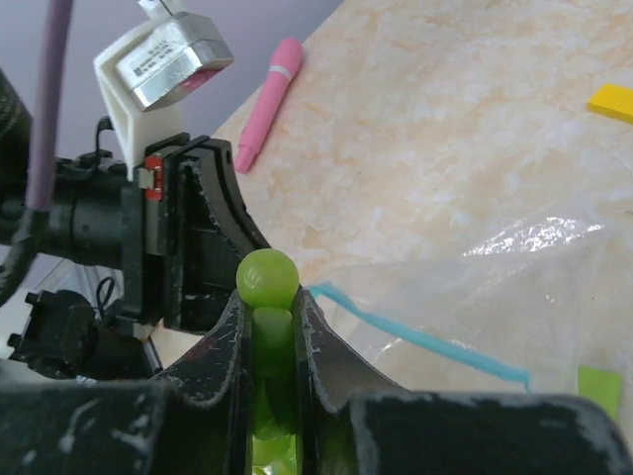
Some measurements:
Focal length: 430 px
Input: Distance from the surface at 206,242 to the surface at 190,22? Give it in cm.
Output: Approx. 10.2 cm
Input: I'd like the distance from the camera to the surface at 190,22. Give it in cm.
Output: Approx. 17.5 cm
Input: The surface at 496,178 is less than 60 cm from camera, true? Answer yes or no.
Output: Yes
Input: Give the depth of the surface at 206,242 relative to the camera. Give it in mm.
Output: Approx. 218 mm
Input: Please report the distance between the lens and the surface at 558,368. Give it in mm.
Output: Approx. 328 mm
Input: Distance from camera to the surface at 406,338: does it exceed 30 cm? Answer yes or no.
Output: Yes
